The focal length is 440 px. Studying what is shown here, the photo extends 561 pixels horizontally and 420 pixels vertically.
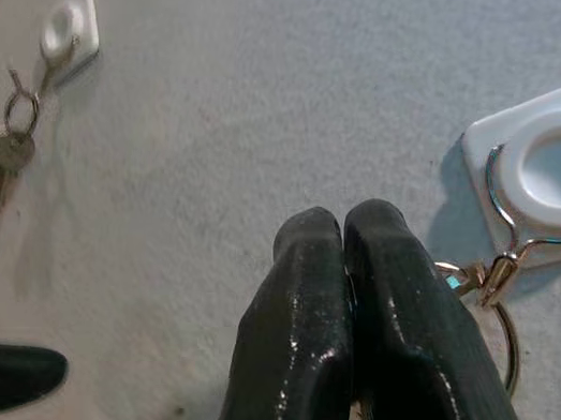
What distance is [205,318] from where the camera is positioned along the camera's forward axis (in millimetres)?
180

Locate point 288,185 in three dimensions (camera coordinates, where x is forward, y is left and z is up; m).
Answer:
(0.165, -0.003, 0.009)

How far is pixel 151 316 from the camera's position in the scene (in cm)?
19.8

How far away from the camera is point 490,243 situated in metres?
0.12

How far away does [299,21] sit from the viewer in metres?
0.17

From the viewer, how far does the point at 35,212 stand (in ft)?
0.85

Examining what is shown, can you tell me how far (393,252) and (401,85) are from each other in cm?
9.1

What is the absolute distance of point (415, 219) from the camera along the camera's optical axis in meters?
0.14

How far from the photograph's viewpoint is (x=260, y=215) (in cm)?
17.1

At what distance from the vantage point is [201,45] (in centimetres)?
20.3

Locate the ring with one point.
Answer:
(503, 319)

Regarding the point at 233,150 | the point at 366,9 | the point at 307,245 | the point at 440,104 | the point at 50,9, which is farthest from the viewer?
the point at 50,9

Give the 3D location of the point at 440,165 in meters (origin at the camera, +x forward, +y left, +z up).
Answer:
(0.133, -0.050, 0.014)

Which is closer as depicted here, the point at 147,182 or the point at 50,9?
the point at 147,182

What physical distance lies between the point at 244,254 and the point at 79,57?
159mm

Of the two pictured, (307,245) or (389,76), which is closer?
(307,245)

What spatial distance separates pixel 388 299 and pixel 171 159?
0.527ft
